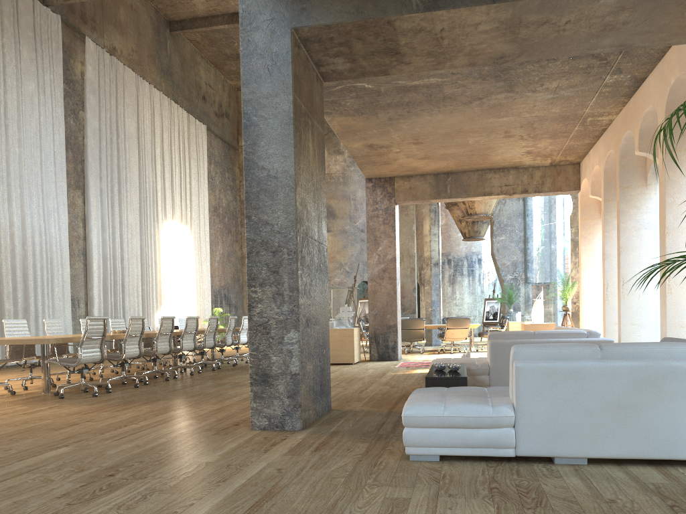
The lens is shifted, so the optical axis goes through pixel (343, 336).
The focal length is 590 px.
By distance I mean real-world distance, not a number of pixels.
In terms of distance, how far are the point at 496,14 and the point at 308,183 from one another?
6.53 ft

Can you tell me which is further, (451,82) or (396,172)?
(396,172)

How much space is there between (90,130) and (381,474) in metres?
15.7

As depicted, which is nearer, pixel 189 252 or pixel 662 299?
pixel 662 299

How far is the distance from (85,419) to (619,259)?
25.0 feet

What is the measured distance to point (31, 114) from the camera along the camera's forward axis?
1373 centimetres

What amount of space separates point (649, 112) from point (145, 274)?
1491 centimetres

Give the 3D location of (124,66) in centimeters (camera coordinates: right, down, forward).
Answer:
(-655, -809, 1763)

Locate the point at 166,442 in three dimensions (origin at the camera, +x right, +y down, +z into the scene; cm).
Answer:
(-134, 81, 448)

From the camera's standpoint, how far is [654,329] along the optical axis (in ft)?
28.7

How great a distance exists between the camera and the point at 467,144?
1007 cm

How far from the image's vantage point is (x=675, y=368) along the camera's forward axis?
11.1 feet

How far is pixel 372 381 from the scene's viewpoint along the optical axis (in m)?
8.53

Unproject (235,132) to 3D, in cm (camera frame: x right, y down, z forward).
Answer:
(-489, -930, 2678)

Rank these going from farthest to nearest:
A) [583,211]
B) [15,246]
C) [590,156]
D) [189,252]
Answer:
[189,252]
[15,246]
[583,211]
[590,156]

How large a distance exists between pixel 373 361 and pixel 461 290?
45.0 ft

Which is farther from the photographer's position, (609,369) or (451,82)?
(451,82)

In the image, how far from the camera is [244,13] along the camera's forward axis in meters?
4.82

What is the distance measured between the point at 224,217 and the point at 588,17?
2195 centimetres

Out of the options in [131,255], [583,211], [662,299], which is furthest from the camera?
[131,255]

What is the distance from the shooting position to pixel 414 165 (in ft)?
37.4

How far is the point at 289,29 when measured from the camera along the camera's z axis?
4.74 metres

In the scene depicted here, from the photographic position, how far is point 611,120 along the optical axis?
354 inches
